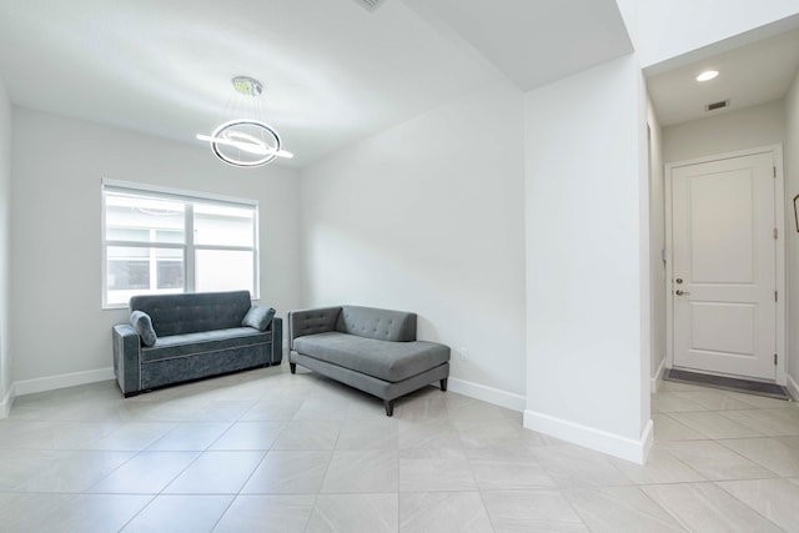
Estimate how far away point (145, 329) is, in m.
3.312
